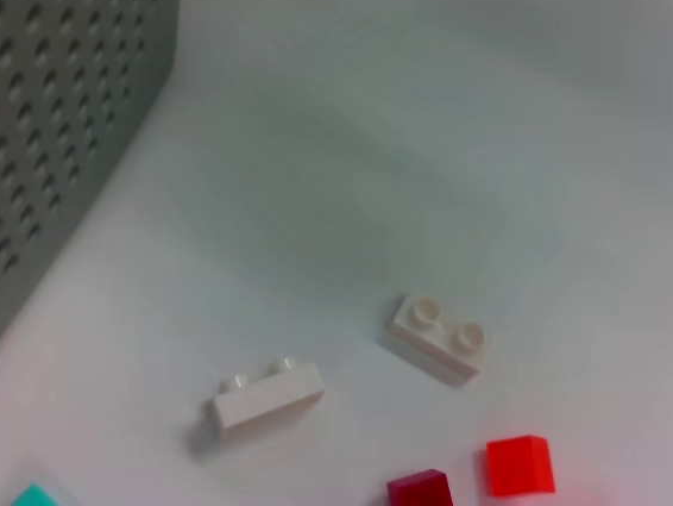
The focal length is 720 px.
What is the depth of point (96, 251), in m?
0.232
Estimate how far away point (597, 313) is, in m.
0.253
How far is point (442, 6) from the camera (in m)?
0.305
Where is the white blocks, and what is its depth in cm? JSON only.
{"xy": [268, 395], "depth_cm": 20.9}
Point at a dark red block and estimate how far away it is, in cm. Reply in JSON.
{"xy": [421, 487], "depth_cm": 20.6}
